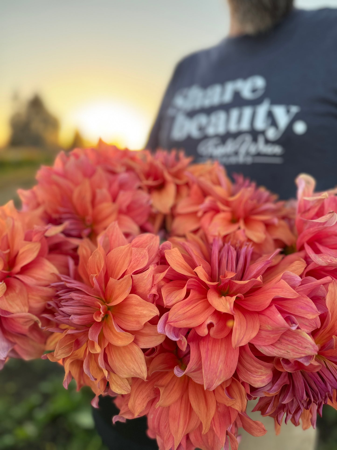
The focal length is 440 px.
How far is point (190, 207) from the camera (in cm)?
49.3
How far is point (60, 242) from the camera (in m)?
0.47
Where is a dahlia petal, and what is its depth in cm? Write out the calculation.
Position in the image: (291, 345)
Endpoints: (258, 349), (314, 343)
Apparent span = √((314 - 258)² + (349 - 343)²) = 56 px
Real span ≈ 5.1 cm
Depth = focal length × real span / apparent span = 440 × 5.1 / 56 = 40.1 cm
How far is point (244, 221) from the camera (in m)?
0.48
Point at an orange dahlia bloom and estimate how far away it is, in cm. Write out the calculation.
Position in the image: (108, 313)
Endpoints: (94, 391), (116, 222)
Apparent span = √((116 - 94)² + (391 - 222)²) = 170 px
Real span ≈ 16.2 cm
Depth = focal length × real span / apparent span = 440 × 16.2 / 170 = 41.9 cm
